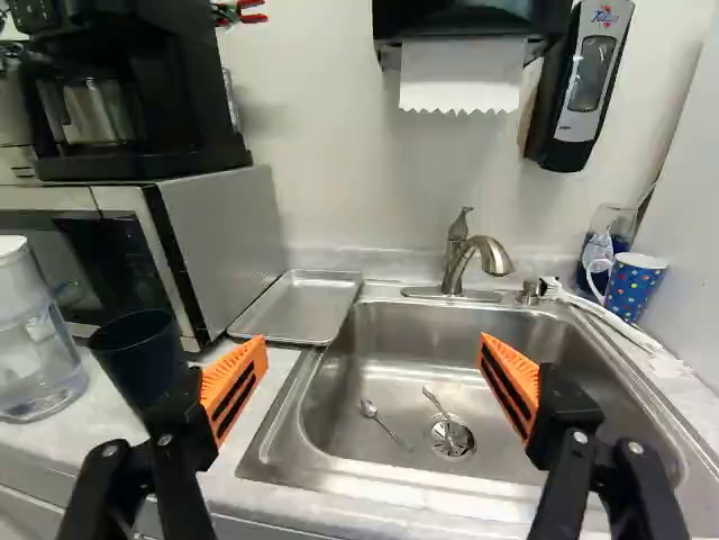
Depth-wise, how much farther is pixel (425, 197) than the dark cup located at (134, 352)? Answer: ~42.1 centimeters
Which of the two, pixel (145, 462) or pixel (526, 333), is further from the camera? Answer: pixel (526, 333)
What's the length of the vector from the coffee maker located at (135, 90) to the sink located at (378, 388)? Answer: ~78.2 centimeters
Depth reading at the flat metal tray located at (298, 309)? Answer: ~66.4 centimeters
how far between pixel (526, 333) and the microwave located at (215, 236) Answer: ~73.2 centimeters
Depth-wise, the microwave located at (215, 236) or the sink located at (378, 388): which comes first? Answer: the microwave
